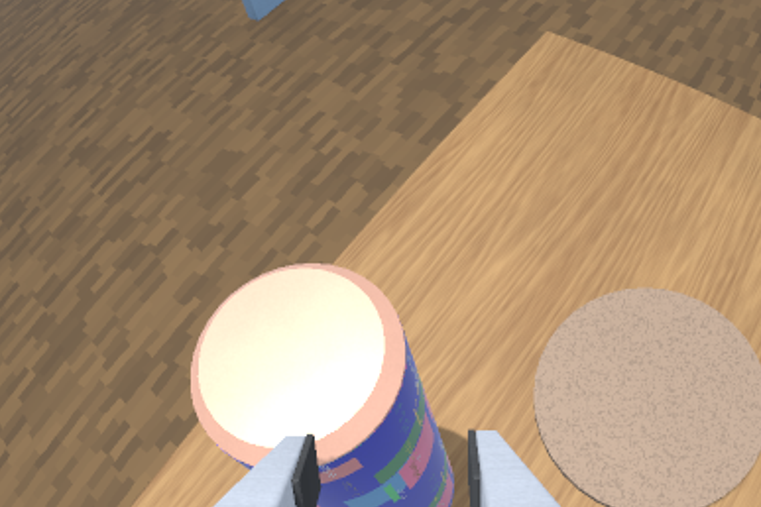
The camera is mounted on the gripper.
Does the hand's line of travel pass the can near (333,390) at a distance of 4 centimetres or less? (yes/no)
Yes.
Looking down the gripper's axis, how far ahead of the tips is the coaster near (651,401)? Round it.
0.12 metres along the approach axis.
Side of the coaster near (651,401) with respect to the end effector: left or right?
Going by the photo, right.
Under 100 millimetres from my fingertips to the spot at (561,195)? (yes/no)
No.
